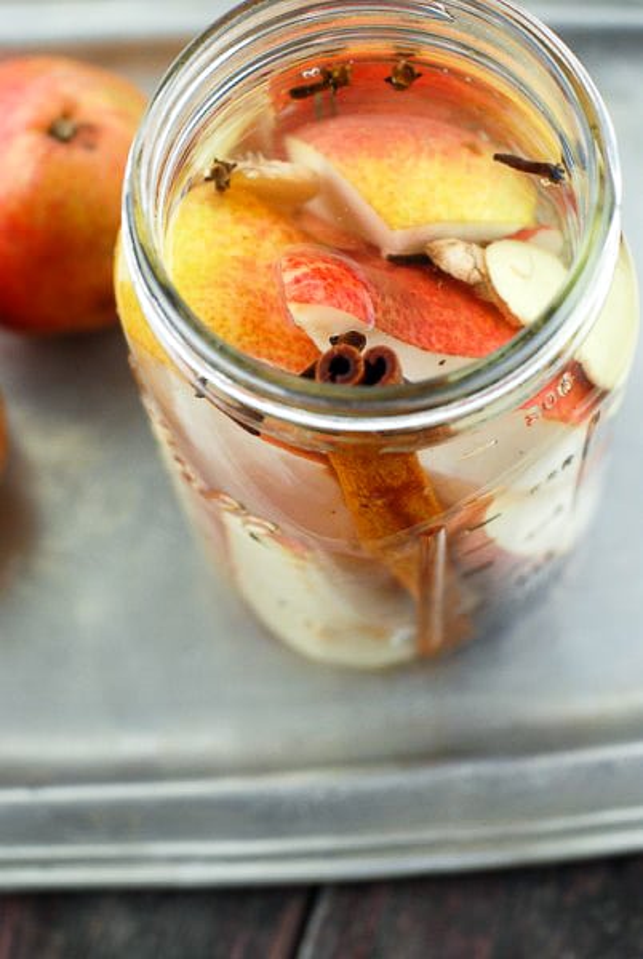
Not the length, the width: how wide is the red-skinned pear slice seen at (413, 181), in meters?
0.03
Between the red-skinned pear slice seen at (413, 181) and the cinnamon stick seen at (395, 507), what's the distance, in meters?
0.06
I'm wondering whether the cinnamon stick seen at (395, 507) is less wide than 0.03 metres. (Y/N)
Y.
